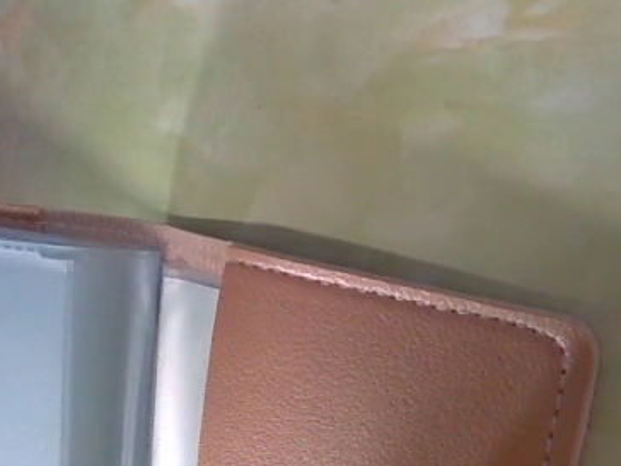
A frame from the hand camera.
camera range to the card holder @ [383, 403] - 9.3 centimetres
depth at pixel [357, 212] - 10.0 centimetres
pixel [429, 251] z distance from camera - 9.3 centimetres
depth reading for pixel [299, 19] - 10.7 centimetres
pixel [181, 289] observed depth - 11.8 centimetres
